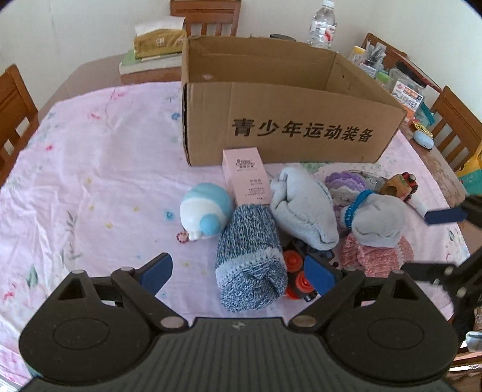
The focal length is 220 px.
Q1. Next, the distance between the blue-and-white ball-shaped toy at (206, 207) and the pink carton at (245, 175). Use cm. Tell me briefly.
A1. 6.0 cm or so.

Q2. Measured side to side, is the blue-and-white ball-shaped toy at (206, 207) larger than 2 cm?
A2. Yes

